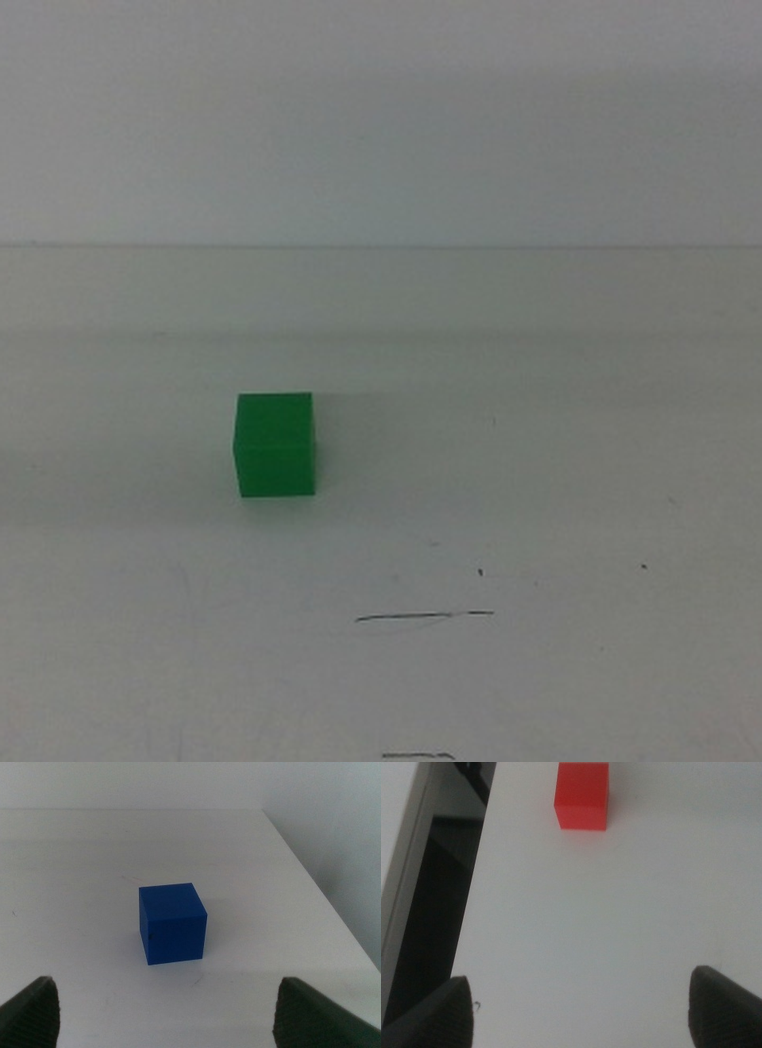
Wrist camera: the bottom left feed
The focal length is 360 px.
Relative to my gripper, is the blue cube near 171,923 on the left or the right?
right

